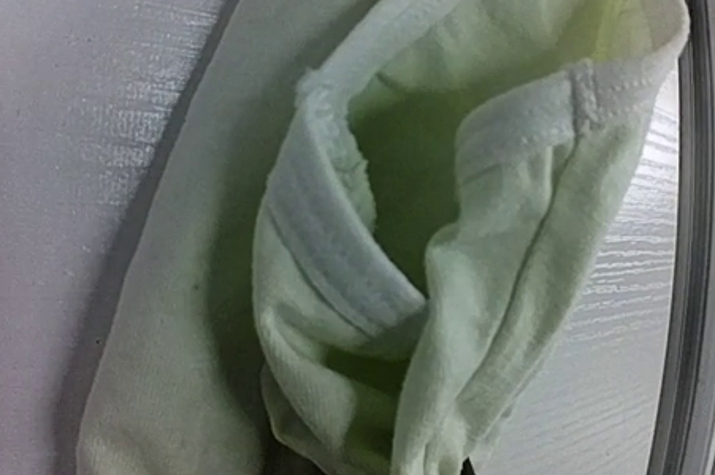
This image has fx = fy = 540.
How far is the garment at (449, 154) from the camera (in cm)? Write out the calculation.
Real size ≈ 5.0 cm
Opposite edges: (302, 81), (602, 231)
Apparent size = √((602 − 302)² + (231 − 81)²) = 335 px
Distance = focal length × real size ÷ apparent size = 540 × 5.0 ÷ 335 = 8.1 cm
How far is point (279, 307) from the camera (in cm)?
6.9
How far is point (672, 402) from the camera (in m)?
0.18
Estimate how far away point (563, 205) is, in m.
0.08
